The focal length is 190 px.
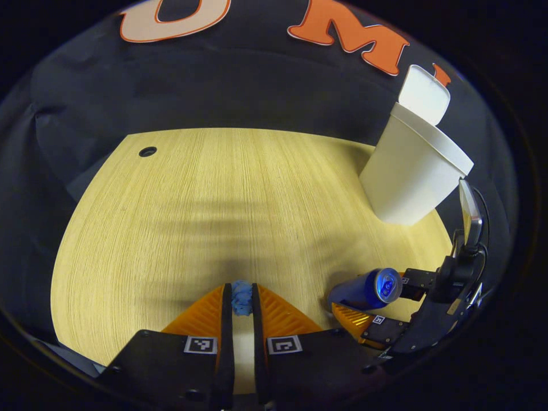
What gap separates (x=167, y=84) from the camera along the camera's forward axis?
261mm

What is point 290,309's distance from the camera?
0.307 ft

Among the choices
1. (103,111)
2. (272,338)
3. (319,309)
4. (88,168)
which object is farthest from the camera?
(88,168)

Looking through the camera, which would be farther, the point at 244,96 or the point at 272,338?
the point at 244,96

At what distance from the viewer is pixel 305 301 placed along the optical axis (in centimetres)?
17.9

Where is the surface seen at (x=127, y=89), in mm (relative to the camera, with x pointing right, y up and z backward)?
(-310, 312, -227)

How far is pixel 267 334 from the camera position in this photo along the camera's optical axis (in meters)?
0.07

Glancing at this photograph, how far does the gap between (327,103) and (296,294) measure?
461 millimetres

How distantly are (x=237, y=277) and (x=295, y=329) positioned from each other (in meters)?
0.12

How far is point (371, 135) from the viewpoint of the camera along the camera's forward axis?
46.6 centimetres

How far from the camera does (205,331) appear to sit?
62 millimetres

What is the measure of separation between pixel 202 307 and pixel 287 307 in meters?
0.05

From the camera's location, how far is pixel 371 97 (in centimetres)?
35.2

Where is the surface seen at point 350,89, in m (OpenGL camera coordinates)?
(0.211, 0.327, -0.343)

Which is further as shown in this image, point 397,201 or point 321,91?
point 321,91

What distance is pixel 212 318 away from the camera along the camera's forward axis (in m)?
0.08

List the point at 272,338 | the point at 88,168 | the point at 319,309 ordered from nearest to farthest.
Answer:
1. the point at 272,338
2. the point at 319,309
3. the point at 88,168

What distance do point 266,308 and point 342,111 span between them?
502 mm

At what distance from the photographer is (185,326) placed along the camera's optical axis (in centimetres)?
6.4

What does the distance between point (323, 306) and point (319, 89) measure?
47.6 centimetres

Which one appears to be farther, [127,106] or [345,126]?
[345,126]

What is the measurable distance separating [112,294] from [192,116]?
425mm

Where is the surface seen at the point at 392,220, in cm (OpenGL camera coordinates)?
(21.8, -2.8, -28.1)
